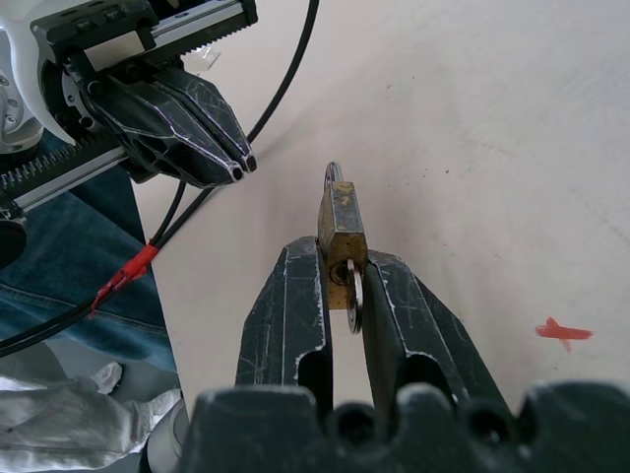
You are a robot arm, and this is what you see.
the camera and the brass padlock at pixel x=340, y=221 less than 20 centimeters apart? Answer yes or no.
yes
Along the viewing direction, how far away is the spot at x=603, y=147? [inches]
6.5 inches
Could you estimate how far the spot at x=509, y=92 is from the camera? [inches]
8.1 inches
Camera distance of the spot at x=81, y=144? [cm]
14.6 centimeters
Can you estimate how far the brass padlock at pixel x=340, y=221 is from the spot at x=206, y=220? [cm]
22.1 centimeters
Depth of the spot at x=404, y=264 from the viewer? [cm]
8.7 centimeters
